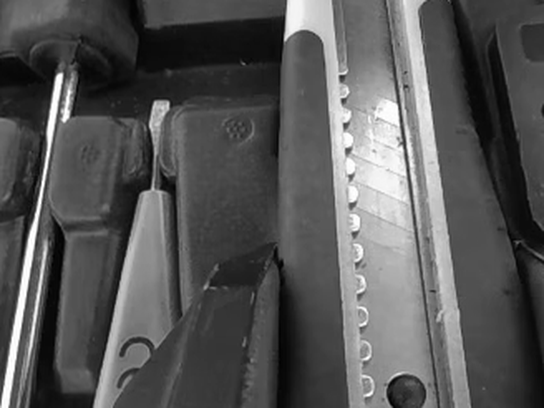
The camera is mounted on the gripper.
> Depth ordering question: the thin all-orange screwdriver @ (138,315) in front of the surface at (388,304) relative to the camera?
no
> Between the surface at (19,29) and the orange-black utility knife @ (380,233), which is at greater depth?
the surface at (19,29)
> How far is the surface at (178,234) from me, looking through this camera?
approx. 4.5 inches
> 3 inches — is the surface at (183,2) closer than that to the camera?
no
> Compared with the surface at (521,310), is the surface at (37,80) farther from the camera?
yes
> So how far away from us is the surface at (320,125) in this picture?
approx. 3.8 inches
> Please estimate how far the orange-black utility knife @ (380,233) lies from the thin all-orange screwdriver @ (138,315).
approx. 1.7 inches
